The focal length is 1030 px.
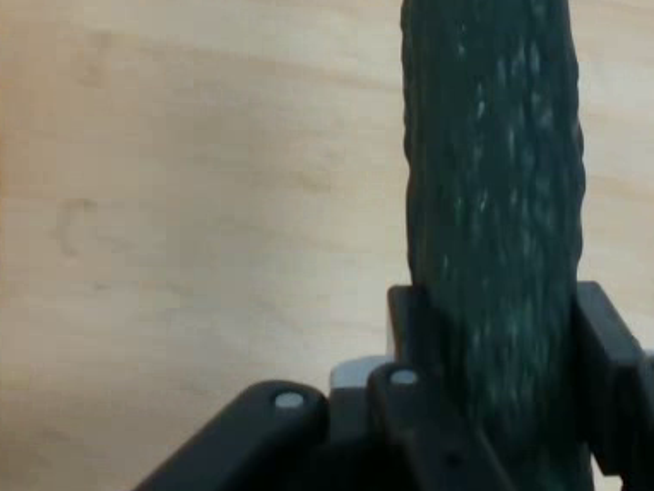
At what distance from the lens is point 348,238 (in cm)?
37.3

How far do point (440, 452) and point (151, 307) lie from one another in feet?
0.84

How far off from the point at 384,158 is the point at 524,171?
8.23 inches

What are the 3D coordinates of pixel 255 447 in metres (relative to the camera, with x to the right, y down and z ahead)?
(-0.009, 0.026, 0.132)

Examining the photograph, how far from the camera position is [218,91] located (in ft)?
1.28

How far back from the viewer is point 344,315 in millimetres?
366

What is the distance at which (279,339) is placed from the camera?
364mm

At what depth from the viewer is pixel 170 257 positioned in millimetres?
372

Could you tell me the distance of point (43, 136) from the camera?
1.261 ft

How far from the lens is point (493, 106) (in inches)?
6.89

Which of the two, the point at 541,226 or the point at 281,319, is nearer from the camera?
the point at 541,226

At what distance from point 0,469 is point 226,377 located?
0.08 m

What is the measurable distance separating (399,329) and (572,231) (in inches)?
1.37

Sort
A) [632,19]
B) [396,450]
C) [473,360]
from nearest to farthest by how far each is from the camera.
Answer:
[396,450] < [473,360] < [632,19]

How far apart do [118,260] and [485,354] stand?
0.733ft

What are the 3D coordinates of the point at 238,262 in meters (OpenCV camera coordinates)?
(-0.032, 0.006, 0.371)

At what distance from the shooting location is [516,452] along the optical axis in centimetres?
17.0

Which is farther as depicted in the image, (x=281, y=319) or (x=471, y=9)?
(x=281, y=319)

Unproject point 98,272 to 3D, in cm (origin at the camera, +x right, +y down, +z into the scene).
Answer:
(-8.2, 1.0, 37.0)

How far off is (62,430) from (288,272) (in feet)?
0.31

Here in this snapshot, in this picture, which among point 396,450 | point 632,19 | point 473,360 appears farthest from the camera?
point 632,19

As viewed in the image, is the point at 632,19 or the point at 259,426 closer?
the point at 259,426

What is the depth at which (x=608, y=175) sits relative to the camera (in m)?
0.38
